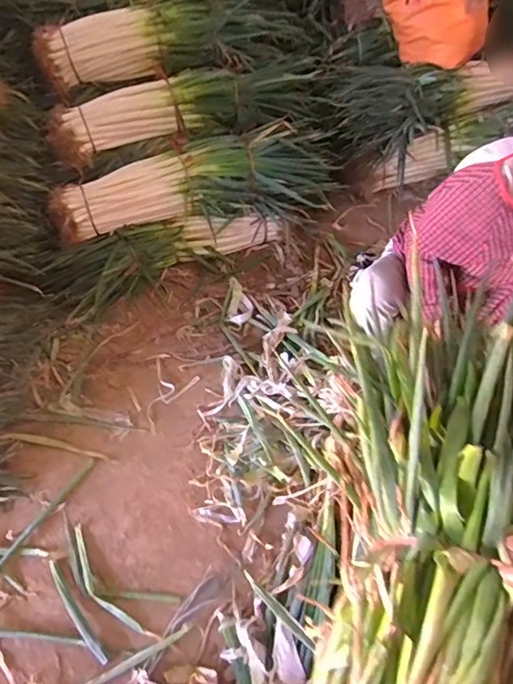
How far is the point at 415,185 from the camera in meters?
2.082

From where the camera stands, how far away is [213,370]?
65.53 inches

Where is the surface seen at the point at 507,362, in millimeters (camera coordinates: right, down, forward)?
(265, 22, 522)

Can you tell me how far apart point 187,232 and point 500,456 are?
5.224 ft

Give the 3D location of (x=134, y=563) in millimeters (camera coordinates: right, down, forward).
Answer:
(-317, 576, 1305)

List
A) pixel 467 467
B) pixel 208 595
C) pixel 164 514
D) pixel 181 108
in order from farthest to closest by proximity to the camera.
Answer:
pixel 181 108 → pixel 164 514 → pixel 208 595 → pixel 467 467

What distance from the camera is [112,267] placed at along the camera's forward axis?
1.857m

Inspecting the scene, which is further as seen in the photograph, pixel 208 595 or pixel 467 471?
pixel 208 595

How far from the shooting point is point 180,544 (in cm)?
133.4

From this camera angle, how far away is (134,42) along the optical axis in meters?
1.860

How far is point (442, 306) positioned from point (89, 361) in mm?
1142

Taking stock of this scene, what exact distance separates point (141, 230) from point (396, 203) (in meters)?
1.050

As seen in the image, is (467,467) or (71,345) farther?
(71,345)

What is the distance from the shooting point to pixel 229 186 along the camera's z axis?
1.802m

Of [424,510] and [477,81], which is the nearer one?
[424,510]

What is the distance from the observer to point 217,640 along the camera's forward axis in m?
1.181

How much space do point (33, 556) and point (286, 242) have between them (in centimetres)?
134.0

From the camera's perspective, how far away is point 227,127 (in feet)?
6.103

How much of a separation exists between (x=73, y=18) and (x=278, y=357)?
149.5cm

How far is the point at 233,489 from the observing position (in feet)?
4.653

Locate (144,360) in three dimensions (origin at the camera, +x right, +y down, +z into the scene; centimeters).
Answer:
(-37.7, 6.2, 170.6)

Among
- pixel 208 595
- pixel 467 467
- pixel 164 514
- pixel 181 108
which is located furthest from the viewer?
pixel 181 108

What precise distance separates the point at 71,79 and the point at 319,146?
3.170 feet
